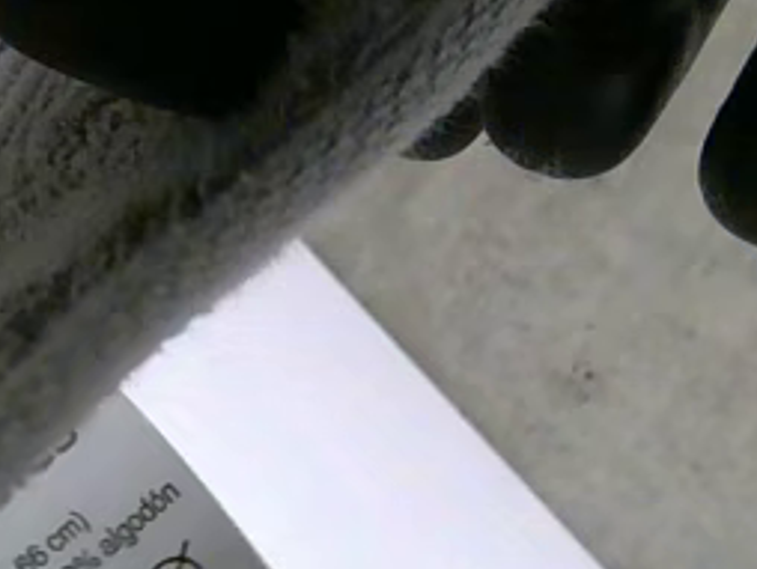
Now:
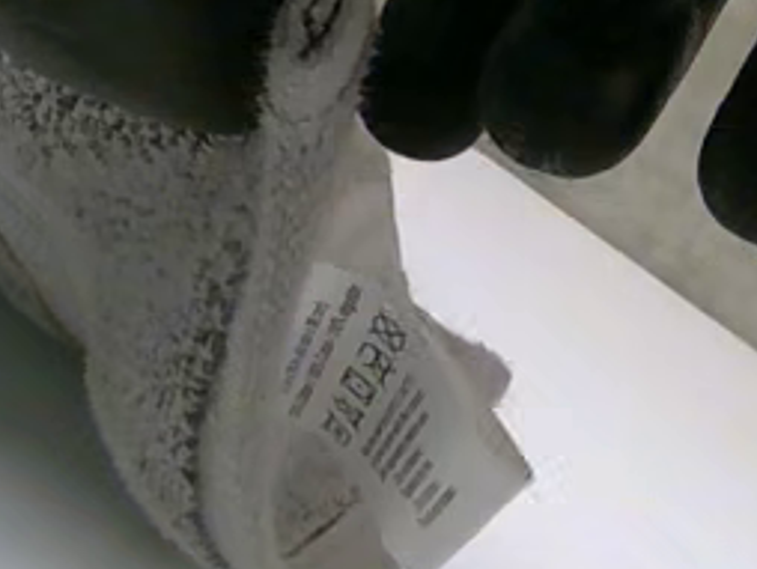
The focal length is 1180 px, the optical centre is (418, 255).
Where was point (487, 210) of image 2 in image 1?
[452, 492]
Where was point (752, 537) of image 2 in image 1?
out of view
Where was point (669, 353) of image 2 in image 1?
out of view
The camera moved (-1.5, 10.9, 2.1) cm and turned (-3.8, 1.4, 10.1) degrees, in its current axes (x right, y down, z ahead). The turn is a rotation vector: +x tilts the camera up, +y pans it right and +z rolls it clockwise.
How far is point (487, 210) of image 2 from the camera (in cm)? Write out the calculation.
Same point in image 1: (452, 492)
Lens distortion: small
Corrected for the turn = (452, 492) rotated by (3.8, -1.4, -10.1) degrees = (457, 405)
Shift in y = 405 − 210 = 195 px
Pixels from centre = 405 − 255 = 150 px
Depth = (focal length × move down − pixels from centre × move ahead) / shift = (1180 × 10.9 − 150 × 2.1) / 195 = (12862 − 315) / 195 = 12547 / 195 = 64.3 cm
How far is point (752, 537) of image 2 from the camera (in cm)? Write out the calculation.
Same point in image 1: out of view, so can't triangulate
Depth ≈ 47.1 cm
